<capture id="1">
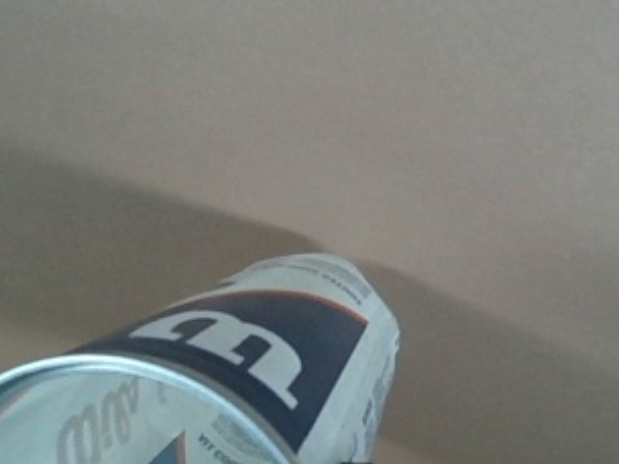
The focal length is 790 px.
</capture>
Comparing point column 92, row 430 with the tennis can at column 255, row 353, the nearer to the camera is the tennis can at column 255, row 353.
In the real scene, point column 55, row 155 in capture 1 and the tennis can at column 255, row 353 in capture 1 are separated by 22.0 centimeters, point to point.
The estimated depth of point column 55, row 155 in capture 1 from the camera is 34.9 centimeters.
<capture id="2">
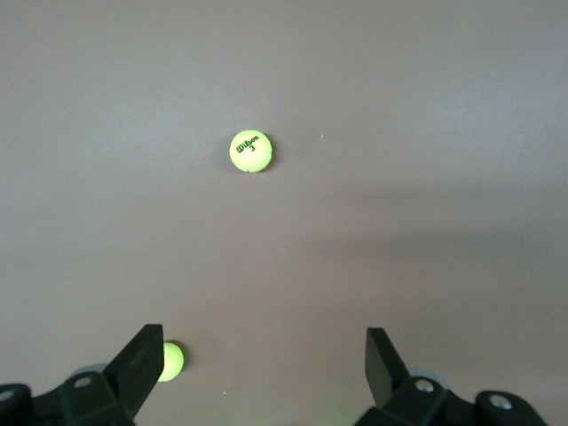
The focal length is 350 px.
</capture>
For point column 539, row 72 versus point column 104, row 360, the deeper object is point column 104, row 360.
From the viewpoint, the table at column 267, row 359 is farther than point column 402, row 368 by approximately 54.8 centimeters.
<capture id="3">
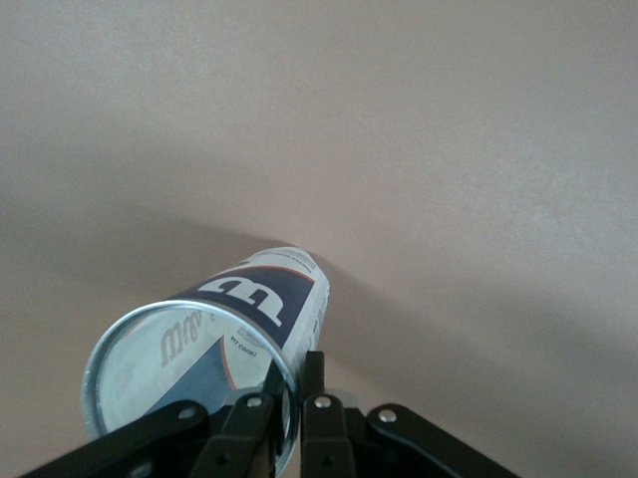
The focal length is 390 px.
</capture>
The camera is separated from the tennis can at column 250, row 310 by 14.3 centimeters.
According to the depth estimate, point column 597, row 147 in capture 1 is 33.1 centimeters from the camera.
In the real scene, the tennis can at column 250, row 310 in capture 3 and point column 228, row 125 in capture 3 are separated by 21.3 centimeters, point to point.
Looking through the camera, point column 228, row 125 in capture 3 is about 31.3 centimeters away.
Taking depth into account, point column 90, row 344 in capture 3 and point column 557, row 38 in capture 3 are 46.8 centimeters apart.
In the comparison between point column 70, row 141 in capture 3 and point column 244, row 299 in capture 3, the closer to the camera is point column 244, row 299 in capture 3.
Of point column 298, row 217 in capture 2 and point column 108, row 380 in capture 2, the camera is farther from point column 298, row 217 in capture 2.
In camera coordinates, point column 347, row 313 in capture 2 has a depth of 64.5 centimeters.
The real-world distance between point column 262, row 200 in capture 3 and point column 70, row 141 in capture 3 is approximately 16.9 centimeters.
